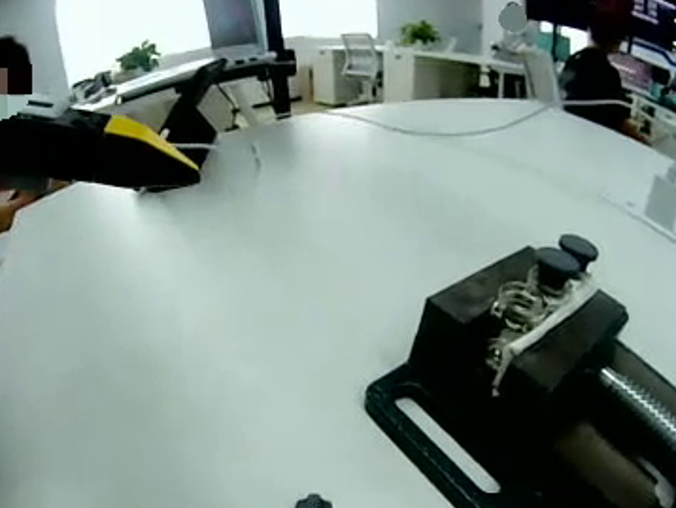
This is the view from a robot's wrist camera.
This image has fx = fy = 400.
Please report the distance between the lens and the vise at (567, 418).
Answer: 119 millimeters.
How far off is point (314, 119) from whoever took this picture?
Answer: 615 millimeters.
What distance is point (380, 116) from the camera at?
Answer: 636 millimeters.
Point (450, 165) or point (278, 201), which one's closer?
Answer: Point (278, 201).
Depth estimate for point (306, 267), please.
Answer: 249 millimeters.
